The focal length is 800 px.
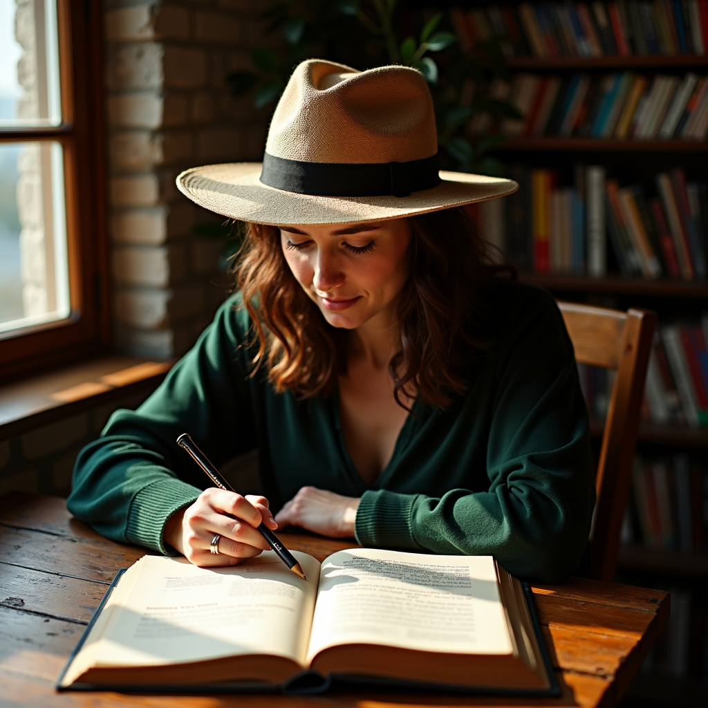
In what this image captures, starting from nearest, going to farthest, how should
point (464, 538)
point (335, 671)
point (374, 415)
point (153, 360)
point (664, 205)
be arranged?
point (335, 671) < point (464, 538) < point (374, 415) < point (153, 360) < point (664, 205)

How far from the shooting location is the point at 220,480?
3.72 feet

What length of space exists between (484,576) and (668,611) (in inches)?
10.6

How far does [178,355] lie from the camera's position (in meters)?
2.09

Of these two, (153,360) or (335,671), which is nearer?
(335,671)

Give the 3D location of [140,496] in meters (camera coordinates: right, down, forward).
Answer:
(-0.32, 0.21, 1.21)

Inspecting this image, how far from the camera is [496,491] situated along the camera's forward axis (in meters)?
1.20

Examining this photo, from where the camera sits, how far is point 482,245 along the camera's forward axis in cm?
150

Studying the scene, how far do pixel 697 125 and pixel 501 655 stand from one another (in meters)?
1.98

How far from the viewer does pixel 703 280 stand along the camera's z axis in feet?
7.91

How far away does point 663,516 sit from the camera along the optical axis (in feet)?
8.31

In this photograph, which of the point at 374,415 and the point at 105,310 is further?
the point at 105,310

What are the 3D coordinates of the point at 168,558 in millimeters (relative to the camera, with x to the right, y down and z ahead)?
(-260, 286, 1126)

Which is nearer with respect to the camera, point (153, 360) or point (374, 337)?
point (374, 337)

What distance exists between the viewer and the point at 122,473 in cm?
128

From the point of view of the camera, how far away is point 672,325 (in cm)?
243

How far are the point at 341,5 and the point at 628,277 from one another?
1173 mm

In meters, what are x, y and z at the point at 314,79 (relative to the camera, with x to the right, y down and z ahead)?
(-0.06, -0.44, 1.29)

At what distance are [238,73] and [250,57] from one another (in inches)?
6.4

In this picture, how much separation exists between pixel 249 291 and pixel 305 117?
0.39 meters

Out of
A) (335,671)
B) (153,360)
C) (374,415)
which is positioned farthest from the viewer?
(153,360)

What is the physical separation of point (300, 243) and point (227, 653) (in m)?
0.67

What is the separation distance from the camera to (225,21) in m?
2.13
